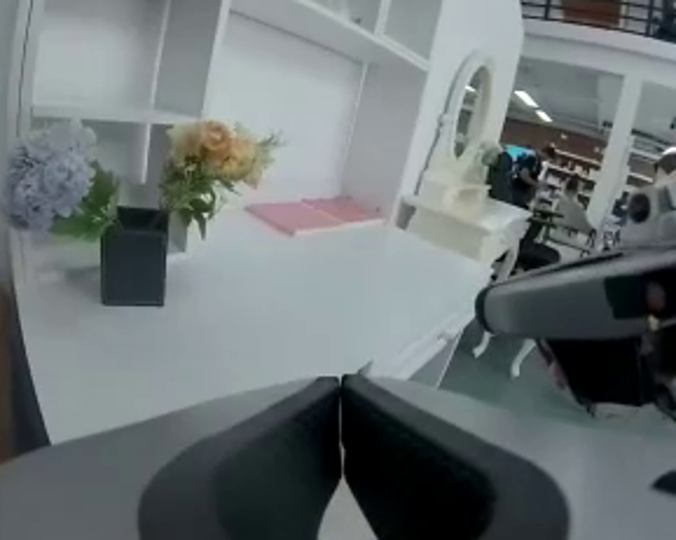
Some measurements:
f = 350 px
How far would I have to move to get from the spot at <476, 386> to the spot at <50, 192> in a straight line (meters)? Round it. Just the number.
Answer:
1.79
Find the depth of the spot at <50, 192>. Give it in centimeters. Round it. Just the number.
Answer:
25
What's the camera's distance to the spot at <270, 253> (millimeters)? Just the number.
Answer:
742
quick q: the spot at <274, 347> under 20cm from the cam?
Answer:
No.
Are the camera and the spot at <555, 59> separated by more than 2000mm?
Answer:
Yes.
